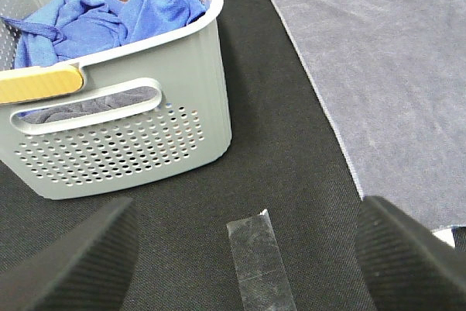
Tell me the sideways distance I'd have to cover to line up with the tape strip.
right 1.7 centimetres
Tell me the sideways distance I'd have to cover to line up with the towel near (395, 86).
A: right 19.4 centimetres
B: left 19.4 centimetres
A
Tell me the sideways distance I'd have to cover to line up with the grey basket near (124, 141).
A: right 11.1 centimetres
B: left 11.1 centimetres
B
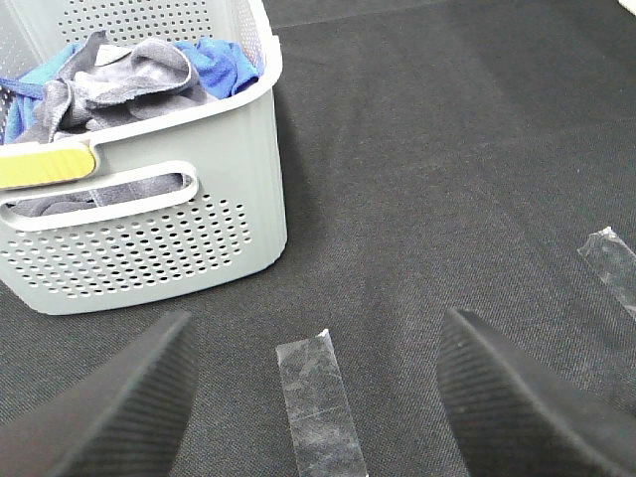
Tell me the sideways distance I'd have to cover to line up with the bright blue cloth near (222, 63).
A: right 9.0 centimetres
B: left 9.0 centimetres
B
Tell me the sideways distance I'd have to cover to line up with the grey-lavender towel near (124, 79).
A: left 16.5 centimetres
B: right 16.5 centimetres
A
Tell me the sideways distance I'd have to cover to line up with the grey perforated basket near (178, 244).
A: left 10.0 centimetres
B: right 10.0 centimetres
A
